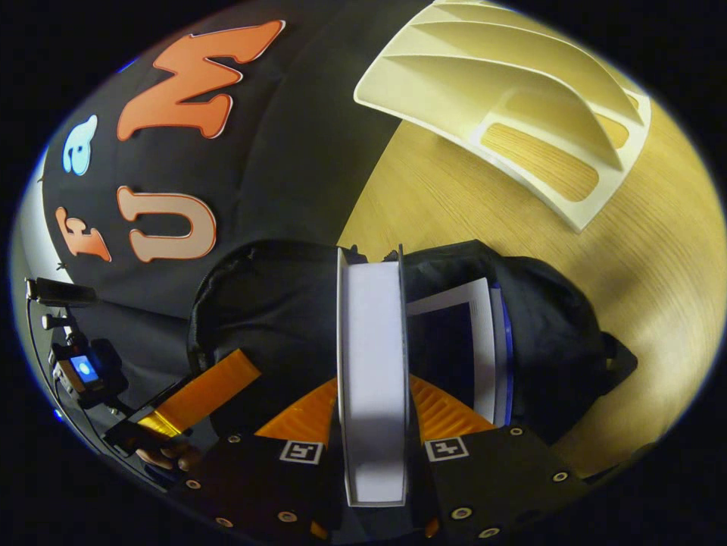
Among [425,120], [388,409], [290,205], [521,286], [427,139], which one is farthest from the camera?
[290,205]

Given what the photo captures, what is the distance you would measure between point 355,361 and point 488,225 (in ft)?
0.759

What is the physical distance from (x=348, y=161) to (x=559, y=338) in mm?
560

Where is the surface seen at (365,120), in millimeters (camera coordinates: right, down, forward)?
(3, -385, 440)

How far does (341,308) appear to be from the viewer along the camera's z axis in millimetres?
129

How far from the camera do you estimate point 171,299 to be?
732 millimetres

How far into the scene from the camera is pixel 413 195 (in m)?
0.401

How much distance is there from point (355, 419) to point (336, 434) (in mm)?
25

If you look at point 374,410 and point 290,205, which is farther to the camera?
point 290,205

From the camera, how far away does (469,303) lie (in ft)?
0.686

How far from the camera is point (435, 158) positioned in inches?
13.75

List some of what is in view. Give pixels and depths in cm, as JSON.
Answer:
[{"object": "open schoolbag", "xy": [546, 334], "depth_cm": 15.1}, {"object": "book", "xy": [373, 364], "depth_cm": 11.6}]

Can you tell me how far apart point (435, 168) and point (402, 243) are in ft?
0.515

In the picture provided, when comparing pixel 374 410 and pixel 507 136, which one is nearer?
pixel 374 410

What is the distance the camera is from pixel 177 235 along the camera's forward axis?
0.530m

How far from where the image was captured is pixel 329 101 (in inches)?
14.91

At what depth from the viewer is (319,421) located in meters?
0.088

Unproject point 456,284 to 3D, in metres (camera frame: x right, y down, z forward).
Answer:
(0.098, 0.014, 0.243)
